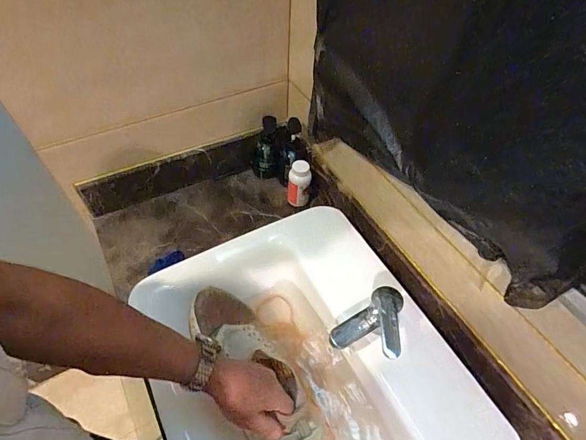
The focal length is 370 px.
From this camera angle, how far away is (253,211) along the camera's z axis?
0.96 m

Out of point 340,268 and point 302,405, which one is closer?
point 302,405

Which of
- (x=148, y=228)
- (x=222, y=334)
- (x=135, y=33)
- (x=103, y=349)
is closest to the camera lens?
(x=103, y=349)

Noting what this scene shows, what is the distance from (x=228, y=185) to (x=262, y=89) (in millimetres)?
273

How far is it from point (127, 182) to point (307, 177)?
0.45m

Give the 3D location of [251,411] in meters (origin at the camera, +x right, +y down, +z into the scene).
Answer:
(-0.053, 0.246, 0.470)

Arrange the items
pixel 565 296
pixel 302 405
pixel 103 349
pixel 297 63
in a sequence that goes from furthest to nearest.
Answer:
pixel 297 63, pixel 302 405, pixel 565 296, pixel 103 349

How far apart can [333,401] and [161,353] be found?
353 millimetres

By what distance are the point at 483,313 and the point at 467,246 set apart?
0.12 meters

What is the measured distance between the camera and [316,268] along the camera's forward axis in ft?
2.43

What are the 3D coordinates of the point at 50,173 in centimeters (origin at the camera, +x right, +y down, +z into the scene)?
(-52.1, -10.0, 78.5)

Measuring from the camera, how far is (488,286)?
22.63 inches

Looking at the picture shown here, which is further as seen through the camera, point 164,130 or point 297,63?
point 297,63

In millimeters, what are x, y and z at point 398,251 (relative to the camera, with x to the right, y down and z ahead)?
(220, 65, 757)

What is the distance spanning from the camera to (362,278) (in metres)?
0.72

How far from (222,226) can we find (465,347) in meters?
0.60

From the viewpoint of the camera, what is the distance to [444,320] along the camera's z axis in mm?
681

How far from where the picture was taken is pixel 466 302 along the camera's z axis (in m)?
0.64

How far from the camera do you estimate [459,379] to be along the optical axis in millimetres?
594

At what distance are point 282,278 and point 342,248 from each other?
0.14 m

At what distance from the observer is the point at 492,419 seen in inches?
21.89

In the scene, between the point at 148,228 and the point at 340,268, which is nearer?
the point at 340,268

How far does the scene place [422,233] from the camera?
0.69m
